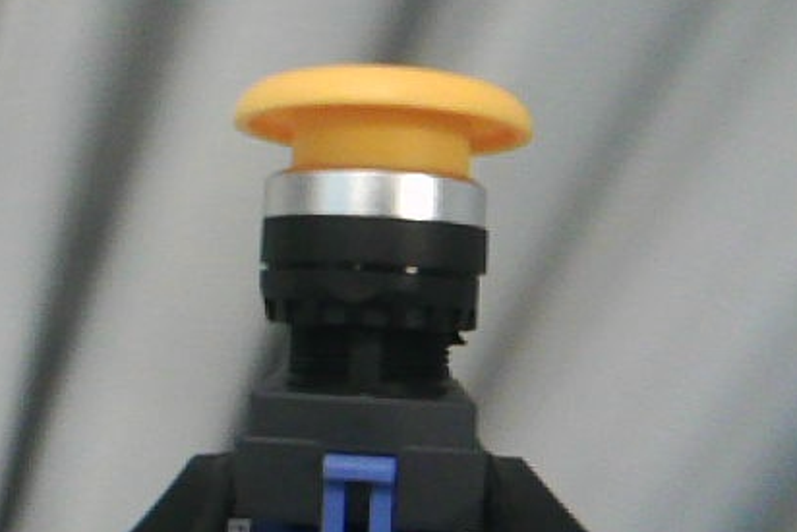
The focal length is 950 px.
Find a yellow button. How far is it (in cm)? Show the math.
Pixel: (409, 118)
Edges: (236, 111), (530, 128)
Size in the image = sqrt((530 - 236)^2 + (128 - 111)^2) = 294 px
True size: about 3.6 cm
Depth = focal length * true size / size in the image = 950 * 3.6 / 294 = 11.6 cm
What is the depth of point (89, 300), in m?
0.49
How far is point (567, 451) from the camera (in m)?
0.38
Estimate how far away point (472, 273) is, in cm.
11.3
